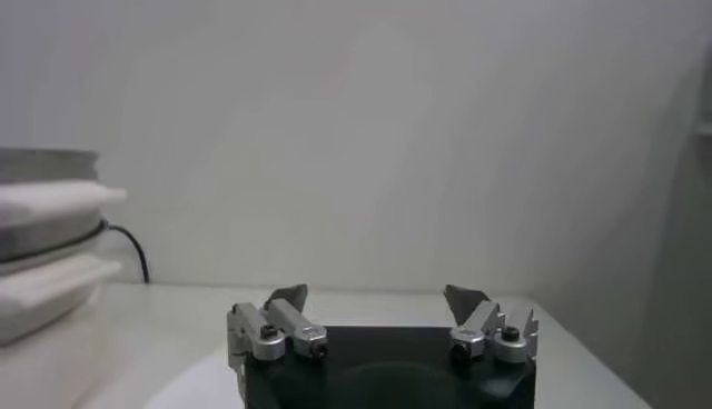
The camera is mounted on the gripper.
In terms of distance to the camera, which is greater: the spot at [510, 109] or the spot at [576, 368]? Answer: spot at [510, 109]
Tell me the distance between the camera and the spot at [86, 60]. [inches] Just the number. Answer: 21.9
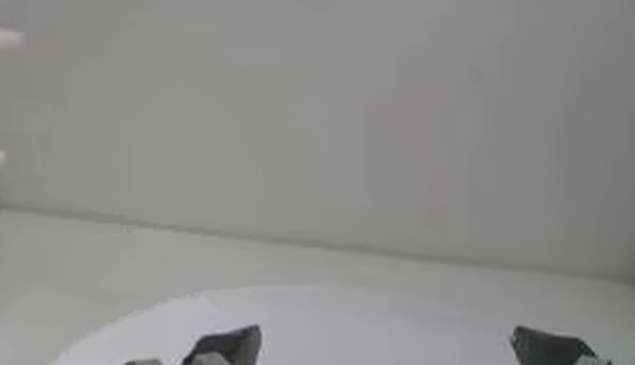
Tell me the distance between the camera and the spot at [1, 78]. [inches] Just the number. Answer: 24.8
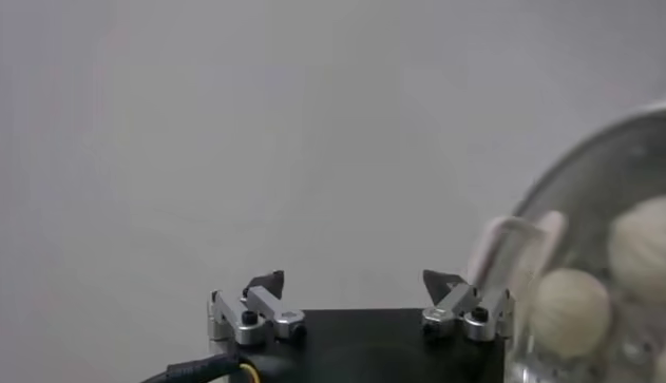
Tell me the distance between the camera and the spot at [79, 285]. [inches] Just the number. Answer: 21.6
